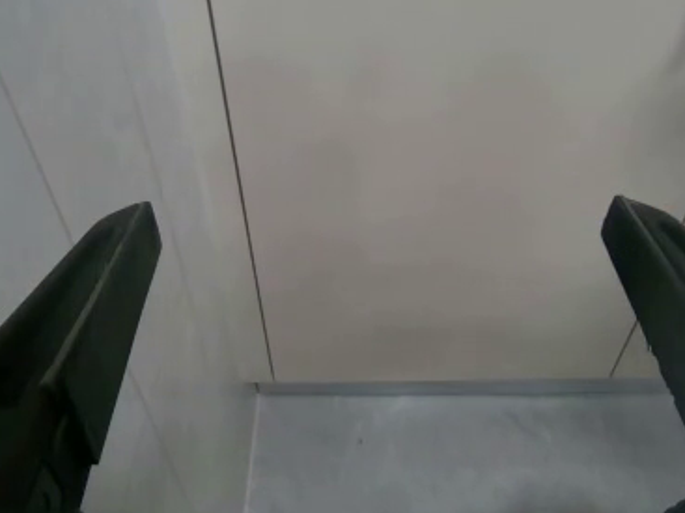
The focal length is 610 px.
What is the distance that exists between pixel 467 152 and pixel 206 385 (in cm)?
30.6

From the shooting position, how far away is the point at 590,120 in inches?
18.54

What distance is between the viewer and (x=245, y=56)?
429 millimetres

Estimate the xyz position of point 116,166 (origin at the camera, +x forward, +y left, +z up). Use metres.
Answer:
(0.324, 0.122, 0.048)

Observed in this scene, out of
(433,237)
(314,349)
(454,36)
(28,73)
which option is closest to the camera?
(28,73)

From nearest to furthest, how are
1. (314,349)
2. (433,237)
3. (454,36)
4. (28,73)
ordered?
1. (28,73)
2. (454,36)
3. (433,237)
4. (314,349)

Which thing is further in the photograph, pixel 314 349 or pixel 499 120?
pixel 314 349

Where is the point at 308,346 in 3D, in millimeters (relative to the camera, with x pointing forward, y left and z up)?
(695, 39, -102)

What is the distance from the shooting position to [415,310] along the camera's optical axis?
651 millimetres

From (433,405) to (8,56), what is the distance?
729 mm

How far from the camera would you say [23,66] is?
0.746ft

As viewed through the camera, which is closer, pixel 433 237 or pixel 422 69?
pixel 422 69

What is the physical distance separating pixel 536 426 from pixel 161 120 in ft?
2.146

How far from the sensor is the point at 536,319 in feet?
2.185

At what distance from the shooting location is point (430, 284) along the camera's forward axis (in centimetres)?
61.8

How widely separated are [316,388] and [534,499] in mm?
309

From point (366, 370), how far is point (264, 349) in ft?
0.417

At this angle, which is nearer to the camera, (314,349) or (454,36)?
(454,36)

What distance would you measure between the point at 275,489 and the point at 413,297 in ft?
1.047

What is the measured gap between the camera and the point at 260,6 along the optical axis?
401 millimetres

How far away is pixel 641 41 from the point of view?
1.383 ft

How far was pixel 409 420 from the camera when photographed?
32.58 inches

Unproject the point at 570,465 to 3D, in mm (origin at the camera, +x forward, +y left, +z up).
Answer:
(783, -293, -269)
